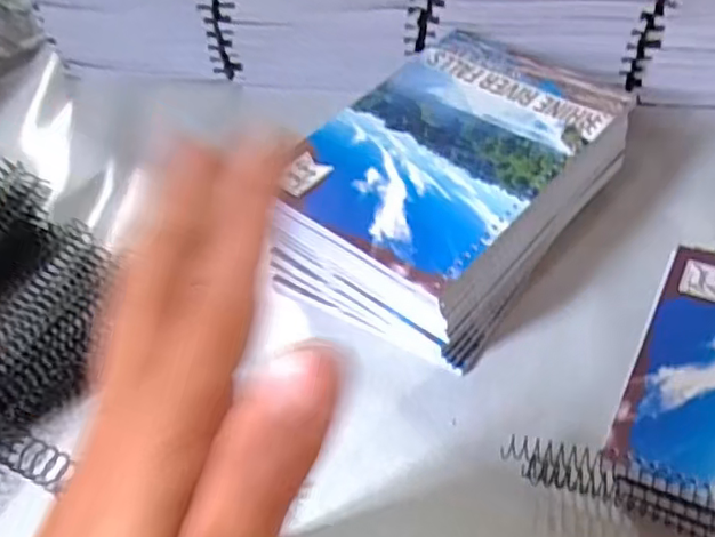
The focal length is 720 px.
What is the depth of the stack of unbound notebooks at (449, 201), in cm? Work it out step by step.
Opposite edges: (509, 53), (377, 336)
True size ≈ 20.4 cm
Apparent size = √((509 - 377)² + (336 - 53)²) = 312 px
Depth = focal length × true size / apparent size = 720 × 20.4 / 312 = 47.1 cm
